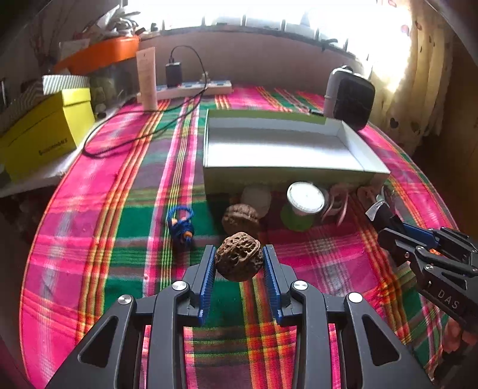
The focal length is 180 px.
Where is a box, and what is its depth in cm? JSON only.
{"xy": [276, 150], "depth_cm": 24.4}
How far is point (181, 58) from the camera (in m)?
0.46
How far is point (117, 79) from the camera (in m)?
0.36
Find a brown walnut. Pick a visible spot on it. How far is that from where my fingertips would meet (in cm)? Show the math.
Where the fingertips would meet: at (238, 251), depth ≈ 13.1 cm
Brown walnut: at (238, 258), depth ≈ 10.4 cm
Forward = object depth - fingertip depth = 10.4 - 13.1 = -2.7 cm
Right of the fingertips ≈ 0.0 cm
Down from the fingertips ≈ -0.3 cm
Total distance = sqrt(forward^2 + right^2 + down^2) = sqrt((-2.7)^2 + 0.0^2 + (-0.3)^2) = 2.7 cm
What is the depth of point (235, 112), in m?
0.26
